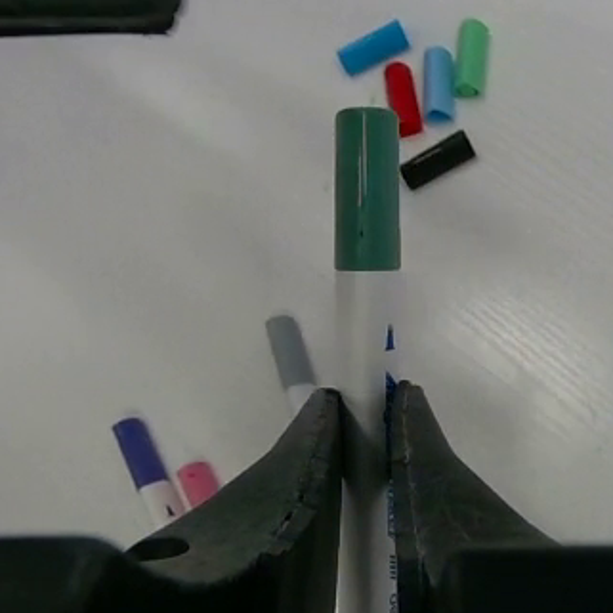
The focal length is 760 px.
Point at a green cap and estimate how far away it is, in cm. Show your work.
Position in the image: (365, 226)
Edge pixels: (367, 107), (367, 270)
Apparent span = 270 - 107 = 163 px
Actual span ≈ 3.0 cm
Distance = focal length * actual span / apparent span = 760 * 3.0 / 163 = 14.0 cm
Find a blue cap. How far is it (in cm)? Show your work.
Position in the image: (438, 62)
Edge pixels: (438, 46), (438, 123)
Apparent span = 123 - 46 = 77 px
Actual span ≈ 3.3 cm
Distance = focal length * actual span / apparent span = 760 * 3.3 / 77 = 32.6 cm
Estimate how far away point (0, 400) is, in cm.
33.2
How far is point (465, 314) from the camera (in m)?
0.29
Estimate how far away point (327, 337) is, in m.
0.30
